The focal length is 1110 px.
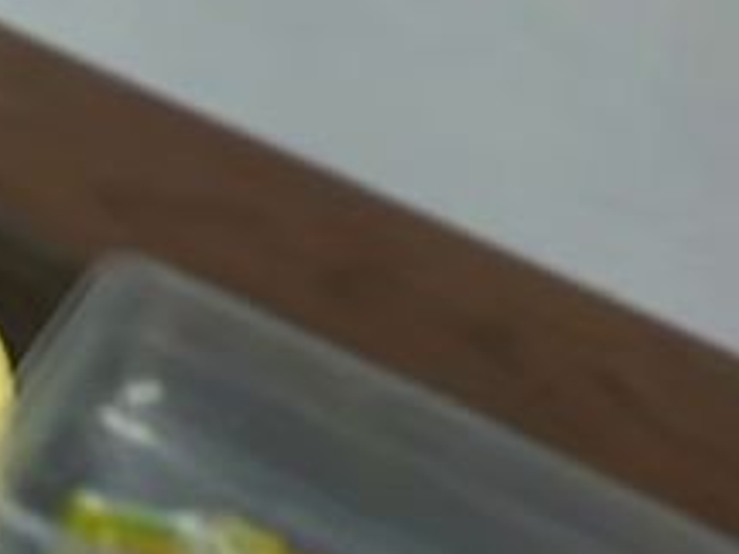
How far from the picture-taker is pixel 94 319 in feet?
1.40

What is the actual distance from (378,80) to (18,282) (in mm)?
248

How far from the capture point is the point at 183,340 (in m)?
0.46

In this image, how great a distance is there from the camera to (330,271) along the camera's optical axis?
651 millimetres

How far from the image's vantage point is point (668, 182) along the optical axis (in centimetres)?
67.3

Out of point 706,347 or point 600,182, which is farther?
point 706,347

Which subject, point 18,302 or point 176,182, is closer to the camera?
point 18,302

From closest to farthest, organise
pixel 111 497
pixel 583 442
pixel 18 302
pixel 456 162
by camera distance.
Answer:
pixel 111 497, pixel 18 302, pixel 583 442, pixel 456 162

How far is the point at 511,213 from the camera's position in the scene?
0.71 m

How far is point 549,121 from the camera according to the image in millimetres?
661

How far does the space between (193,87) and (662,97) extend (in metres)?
0.28

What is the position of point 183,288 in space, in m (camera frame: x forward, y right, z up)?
(0.451, -0.077, -0.005)

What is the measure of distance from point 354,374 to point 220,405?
0.204 ft

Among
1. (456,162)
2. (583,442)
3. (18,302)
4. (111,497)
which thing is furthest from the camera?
(456,162)

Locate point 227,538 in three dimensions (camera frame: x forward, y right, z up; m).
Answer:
(0.472, -0.060, -0.107)

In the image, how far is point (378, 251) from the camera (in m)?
0.68

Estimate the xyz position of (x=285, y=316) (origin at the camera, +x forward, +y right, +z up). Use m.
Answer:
(0.614, -0.047, -0.021)

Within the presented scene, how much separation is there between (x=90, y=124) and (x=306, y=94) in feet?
0.44

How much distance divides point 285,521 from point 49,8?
36.3cm

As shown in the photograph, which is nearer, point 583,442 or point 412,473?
point 412,473

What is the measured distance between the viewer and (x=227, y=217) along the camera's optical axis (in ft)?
2.13

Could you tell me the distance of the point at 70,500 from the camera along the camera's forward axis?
452 millimetres

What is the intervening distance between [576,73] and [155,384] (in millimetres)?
309
